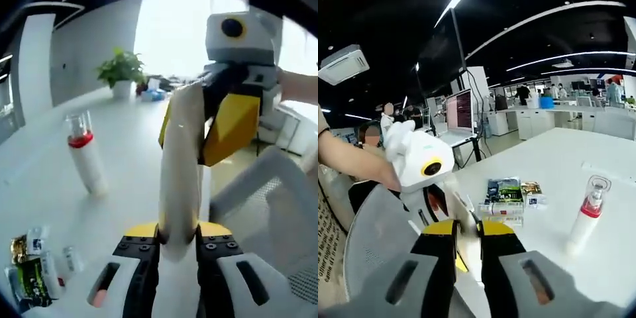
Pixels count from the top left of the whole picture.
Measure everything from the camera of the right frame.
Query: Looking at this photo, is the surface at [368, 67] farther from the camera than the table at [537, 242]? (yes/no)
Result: Yes
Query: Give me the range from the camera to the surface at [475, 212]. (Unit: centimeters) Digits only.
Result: 37.6
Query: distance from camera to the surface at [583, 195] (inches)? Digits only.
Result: 12.4
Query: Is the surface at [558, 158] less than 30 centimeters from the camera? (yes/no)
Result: No
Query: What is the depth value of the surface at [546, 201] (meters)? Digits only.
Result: 0.348
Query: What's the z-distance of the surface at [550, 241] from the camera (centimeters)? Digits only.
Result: 23.0
